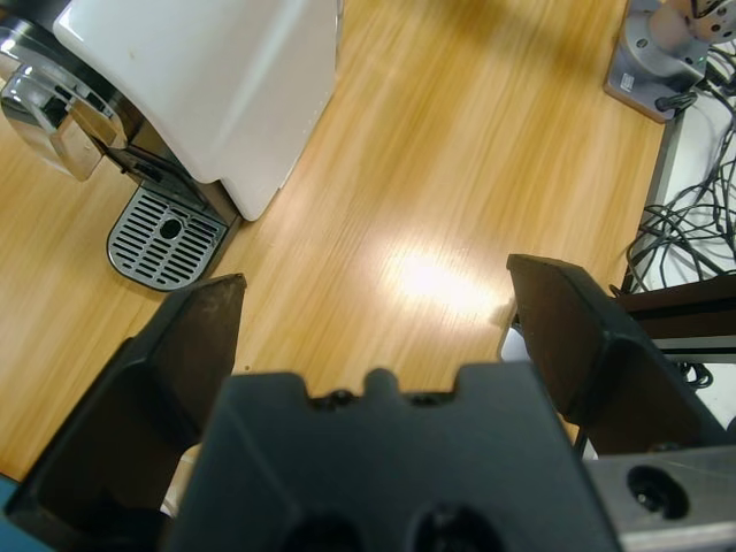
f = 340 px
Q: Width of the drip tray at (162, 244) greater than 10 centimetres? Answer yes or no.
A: no
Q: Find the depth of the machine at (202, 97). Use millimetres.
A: ~180 millimetres
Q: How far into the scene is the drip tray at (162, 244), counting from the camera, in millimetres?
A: ~295 millimetres
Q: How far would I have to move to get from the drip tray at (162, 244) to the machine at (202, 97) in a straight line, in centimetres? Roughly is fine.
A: ~16 centimetres
